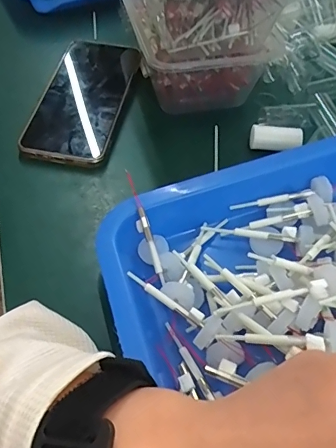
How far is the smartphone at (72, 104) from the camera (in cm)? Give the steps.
Edge pixels: (102, 43), (56, 163)
Real size across the view ≈ 12.2 cm
Size in the image = √((102 - 56)² + (163 - 43)²) = 129 px
Focal length ≈ 430 px
Distance = focal length × real size / size in the image = 430 × 12.2 / 129 = 40.7 cm
